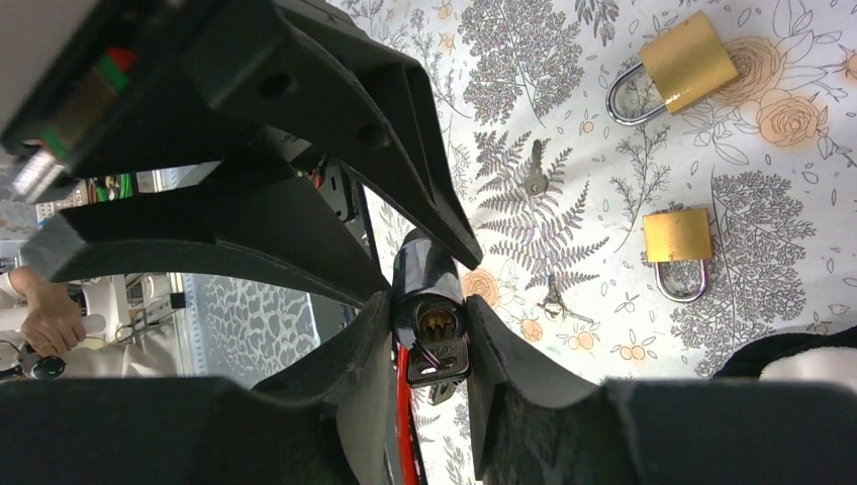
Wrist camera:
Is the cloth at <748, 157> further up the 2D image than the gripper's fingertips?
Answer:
yes
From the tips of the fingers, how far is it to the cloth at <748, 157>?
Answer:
9.0 inches
